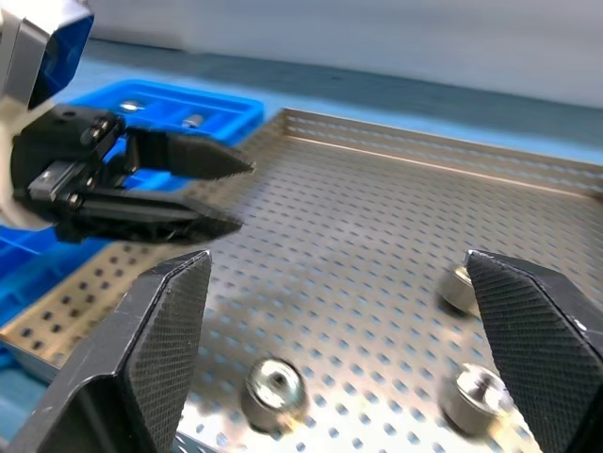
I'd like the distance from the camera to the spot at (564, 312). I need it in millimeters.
Close to 66 mm.
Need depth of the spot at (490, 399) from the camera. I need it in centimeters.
Approximately 20.6 cm.
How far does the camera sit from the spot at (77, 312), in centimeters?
I'd say 25.5 cm.
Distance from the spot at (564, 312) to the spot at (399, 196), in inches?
roughly 13.7 in
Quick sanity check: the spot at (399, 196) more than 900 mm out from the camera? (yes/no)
no
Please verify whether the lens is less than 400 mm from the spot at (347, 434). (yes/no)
yes
